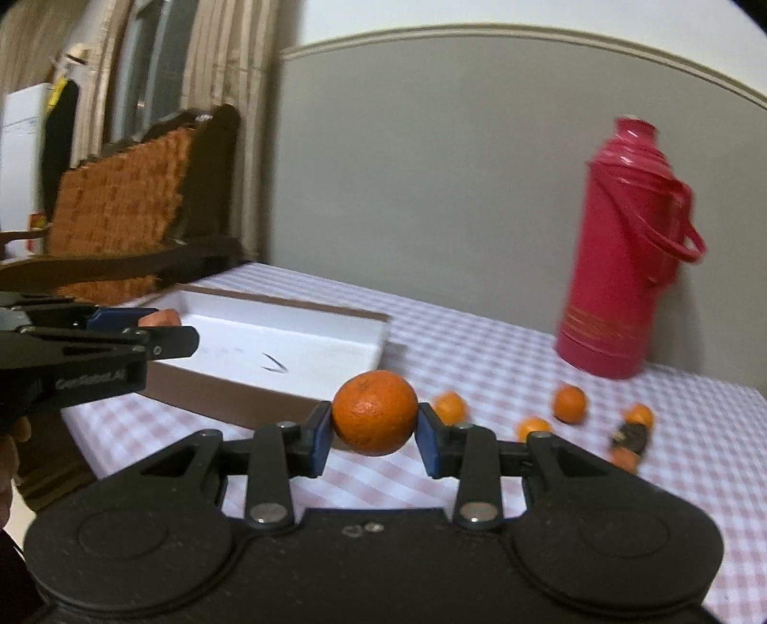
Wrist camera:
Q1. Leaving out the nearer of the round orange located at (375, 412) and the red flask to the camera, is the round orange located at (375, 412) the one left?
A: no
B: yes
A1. A

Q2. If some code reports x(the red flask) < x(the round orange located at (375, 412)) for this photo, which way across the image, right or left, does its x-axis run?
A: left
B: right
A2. A

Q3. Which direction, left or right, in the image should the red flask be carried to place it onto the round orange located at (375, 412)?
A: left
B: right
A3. A

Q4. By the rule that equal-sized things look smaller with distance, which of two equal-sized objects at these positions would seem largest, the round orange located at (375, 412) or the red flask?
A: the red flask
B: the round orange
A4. B

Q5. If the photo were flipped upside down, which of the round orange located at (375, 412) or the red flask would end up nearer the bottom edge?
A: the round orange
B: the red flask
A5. B

